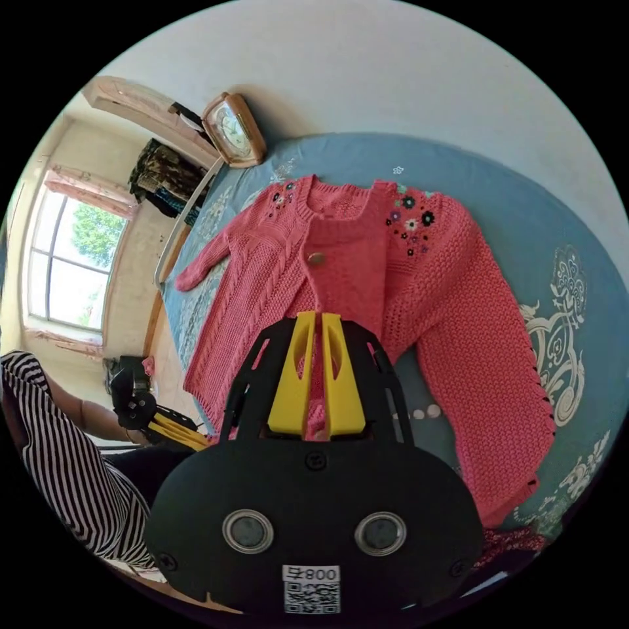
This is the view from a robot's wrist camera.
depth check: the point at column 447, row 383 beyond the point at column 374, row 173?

No

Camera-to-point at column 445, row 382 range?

Close to 7.3 in.

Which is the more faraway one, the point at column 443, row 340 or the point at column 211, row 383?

That would be the point at column 211, row 383.

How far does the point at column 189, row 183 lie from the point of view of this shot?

Approximately 50.2 in.

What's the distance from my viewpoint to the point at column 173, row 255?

It's about 87.6 in away.

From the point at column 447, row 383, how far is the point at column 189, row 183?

Somewhere around 91.9 in.

